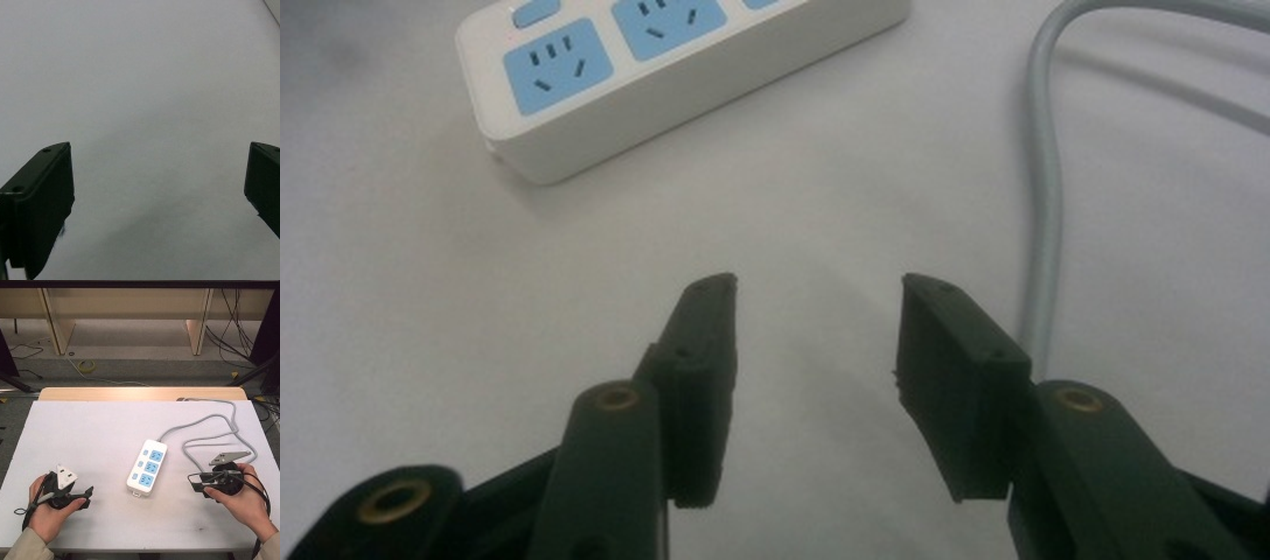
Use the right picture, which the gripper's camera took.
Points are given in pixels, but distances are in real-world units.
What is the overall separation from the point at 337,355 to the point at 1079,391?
0.720 feet

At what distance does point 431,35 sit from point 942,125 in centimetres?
23.3

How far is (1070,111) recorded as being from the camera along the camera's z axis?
17.6 centimetres

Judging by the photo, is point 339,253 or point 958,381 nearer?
point 958,381

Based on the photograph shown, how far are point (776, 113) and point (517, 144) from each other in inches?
3.59

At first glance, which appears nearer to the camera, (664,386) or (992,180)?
(664,386)

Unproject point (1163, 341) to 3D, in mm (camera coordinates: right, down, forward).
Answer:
(111, 18, 143)

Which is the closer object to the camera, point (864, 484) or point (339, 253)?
point (864, 484)

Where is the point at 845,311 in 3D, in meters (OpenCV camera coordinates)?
(0.022, 0.010, 0.158)

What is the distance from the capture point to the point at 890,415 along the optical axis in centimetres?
14.5

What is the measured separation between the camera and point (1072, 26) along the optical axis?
0.189 meters

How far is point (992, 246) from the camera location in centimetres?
16.1

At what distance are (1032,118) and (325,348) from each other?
0.257m

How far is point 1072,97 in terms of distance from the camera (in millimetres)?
178

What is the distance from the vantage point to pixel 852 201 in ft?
0.567

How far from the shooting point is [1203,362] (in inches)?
5.51

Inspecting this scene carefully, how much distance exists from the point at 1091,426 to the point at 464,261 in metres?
0.195

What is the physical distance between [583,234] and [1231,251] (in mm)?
208

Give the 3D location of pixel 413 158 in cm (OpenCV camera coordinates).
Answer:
(-14.7, -5.0, 20.6)

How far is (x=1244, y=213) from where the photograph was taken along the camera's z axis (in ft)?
0.507

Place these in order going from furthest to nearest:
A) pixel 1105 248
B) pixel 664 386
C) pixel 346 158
1. pixel 346 158
2. pixel 1105 248
3. pixel 664 386

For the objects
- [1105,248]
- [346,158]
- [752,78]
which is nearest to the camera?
[1105,248]

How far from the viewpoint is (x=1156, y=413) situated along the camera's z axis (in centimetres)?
13.6
